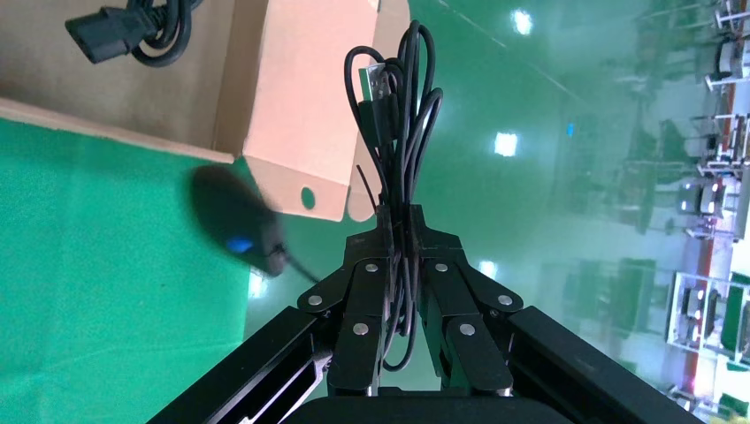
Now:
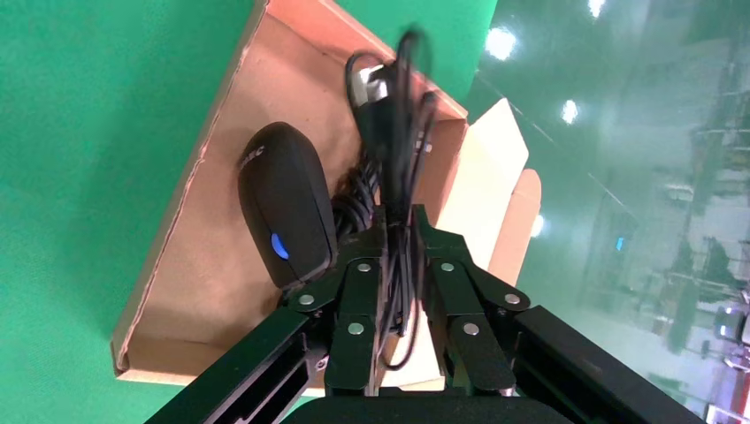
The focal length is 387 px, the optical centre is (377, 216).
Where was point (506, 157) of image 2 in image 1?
out of view
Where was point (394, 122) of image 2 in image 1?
moved
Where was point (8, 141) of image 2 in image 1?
out of view
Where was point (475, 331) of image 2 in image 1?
on the gripper
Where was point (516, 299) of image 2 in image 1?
on the gripper
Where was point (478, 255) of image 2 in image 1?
hidden
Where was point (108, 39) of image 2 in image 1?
out of view
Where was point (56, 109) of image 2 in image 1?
out of view
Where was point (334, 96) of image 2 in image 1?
out of view
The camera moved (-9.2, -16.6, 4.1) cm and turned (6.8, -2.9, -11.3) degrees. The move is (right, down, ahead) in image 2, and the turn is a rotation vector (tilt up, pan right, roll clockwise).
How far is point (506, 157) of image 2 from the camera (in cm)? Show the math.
Match in image 1: out of view, so can't triangulate
Estimated depth ≈ 43.5 cm
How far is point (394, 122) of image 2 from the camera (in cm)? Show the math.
Match in image 1: it moved, so can't triangulate
Estimated depth ≈ 14.0 cm
